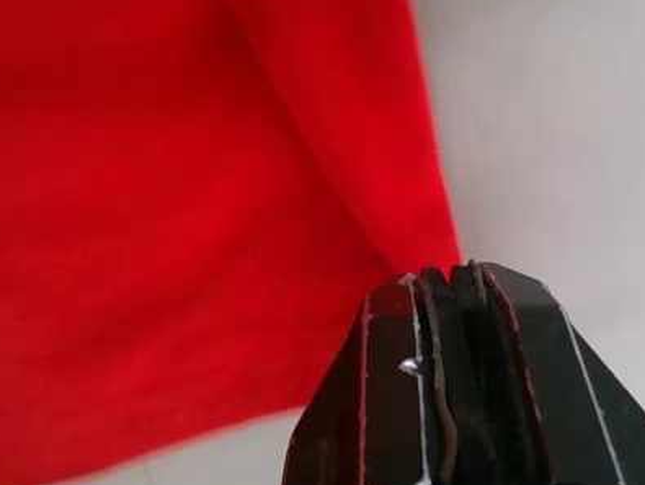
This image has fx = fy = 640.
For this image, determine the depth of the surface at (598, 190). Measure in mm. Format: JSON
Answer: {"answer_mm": 137}
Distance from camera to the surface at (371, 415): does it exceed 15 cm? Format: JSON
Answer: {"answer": false}
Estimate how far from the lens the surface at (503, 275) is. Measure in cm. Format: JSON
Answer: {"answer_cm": 8.2}
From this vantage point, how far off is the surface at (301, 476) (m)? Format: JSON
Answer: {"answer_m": 0.062}
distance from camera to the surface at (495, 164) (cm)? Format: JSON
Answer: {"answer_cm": 12.0}
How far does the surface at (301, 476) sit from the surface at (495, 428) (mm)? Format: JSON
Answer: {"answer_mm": 21}
